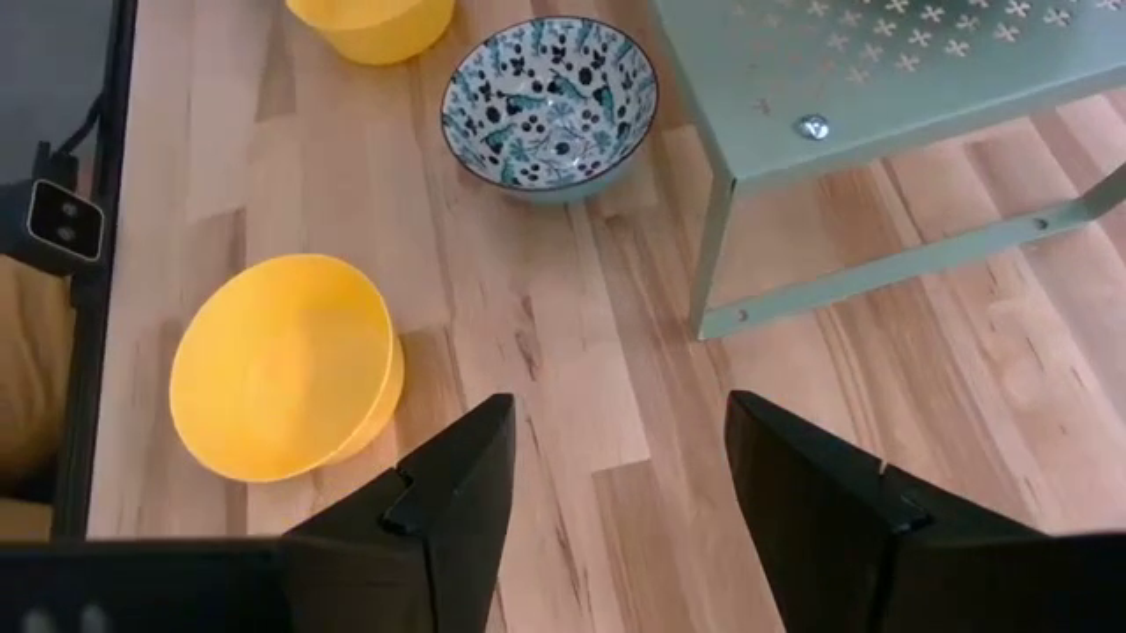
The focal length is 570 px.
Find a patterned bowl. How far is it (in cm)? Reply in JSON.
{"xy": [549, 104], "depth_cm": 36.0}
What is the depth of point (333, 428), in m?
0.32
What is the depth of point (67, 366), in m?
0.36
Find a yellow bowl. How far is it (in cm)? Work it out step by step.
Location: (287, 366)
Edges: (249, 268), (313, 466)
Span in pixels = √((313 − 249)² + (466 − 268)²) = 208 px
Actual span ≈ 11.3 cm
Distance from the camera = focal length × actual span / span in pixels = 570 × 11.3 / 208 = 31.0 cm
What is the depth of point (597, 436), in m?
0.30
